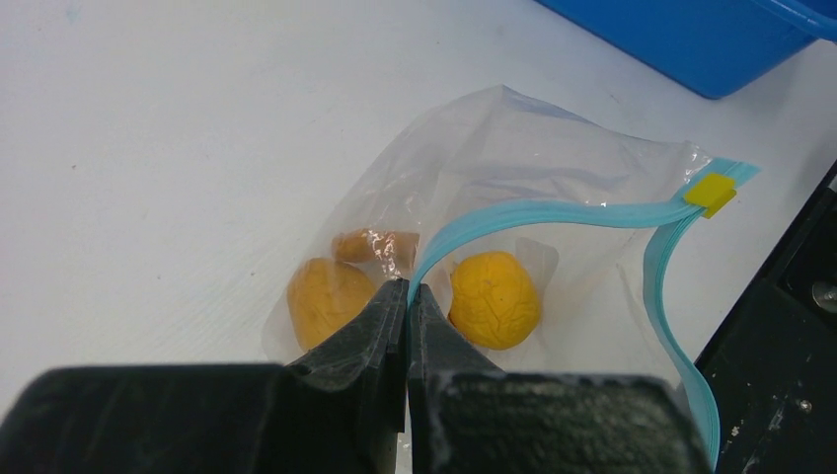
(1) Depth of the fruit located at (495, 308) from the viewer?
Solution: ~10.6 inches
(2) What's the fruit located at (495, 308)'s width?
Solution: ~2.2 inches
